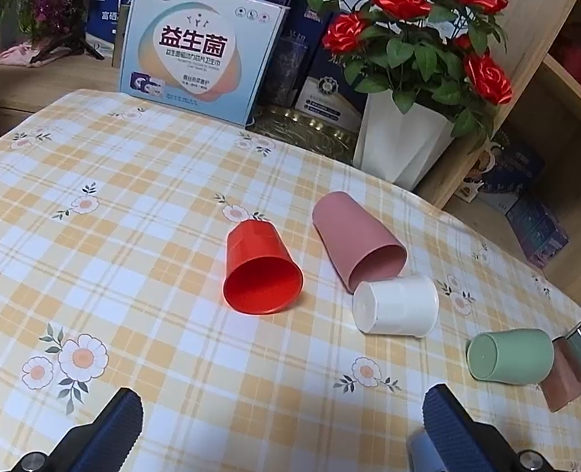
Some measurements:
Depth ordering question: point (42, 59) in front of point (70, 243) relative to the camera? Answer yes or no. no
Of the two, point (77, 333) and point (128, 286), which one is farther back? point (128, 286)
Distance from camera: which is greater, point (166, 416) or point (409, 94)? point (409, 94)
Give me the range from the camera to point (228, 206). [mm] Roughly is fine. roughly 394 mm
